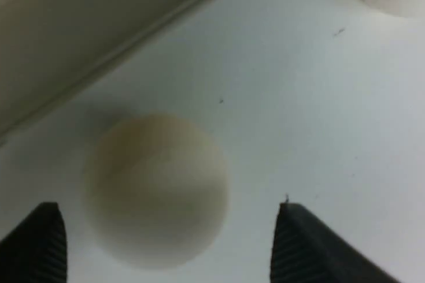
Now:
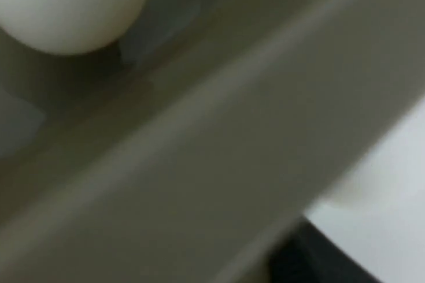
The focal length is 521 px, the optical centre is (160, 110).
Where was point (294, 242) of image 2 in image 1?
on the gripper
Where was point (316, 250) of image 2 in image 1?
on the gripper
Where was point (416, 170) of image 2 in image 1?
out of view
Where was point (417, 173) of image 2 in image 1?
out of view
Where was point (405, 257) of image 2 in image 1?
out of view
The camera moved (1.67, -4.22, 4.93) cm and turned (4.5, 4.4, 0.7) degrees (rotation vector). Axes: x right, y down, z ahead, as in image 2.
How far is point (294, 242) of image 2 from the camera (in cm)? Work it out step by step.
In image 1: it moves with the camera, so can't triangulate
Estimated depth: about 9.6 cm
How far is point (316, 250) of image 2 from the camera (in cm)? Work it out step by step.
In image 1: it moves with the camera, so can't triangulate
Estimated depth: about 9.2 cm
